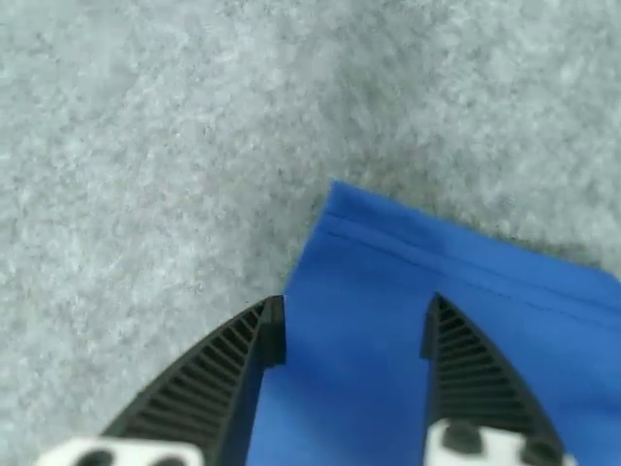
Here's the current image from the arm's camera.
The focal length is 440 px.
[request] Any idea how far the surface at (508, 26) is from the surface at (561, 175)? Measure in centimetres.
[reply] About 5.4 centimetres.
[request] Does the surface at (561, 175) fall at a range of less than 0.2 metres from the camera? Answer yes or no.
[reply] Yes.
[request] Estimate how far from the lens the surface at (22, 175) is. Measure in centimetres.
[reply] About 17.3 centimetres.
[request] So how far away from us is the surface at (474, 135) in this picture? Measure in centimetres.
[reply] About 15.0 centimetres.
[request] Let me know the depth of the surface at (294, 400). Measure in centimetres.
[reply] About 13.9 centimetres.
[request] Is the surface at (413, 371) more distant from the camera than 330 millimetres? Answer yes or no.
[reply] No.
